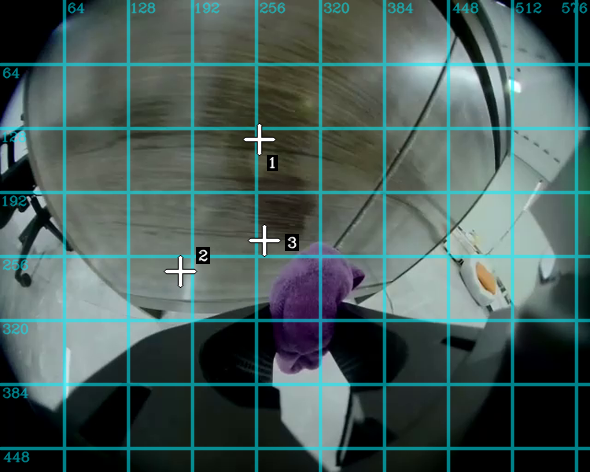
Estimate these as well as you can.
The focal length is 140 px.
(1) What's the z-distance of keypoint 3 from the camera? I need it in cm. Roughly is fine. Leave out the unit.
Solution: 14
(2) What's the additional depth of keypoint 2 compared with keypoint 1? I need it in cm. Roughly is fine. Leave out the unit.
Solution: 7
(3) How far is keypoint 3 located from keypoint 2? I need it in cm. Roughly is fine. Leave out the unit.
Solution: 12
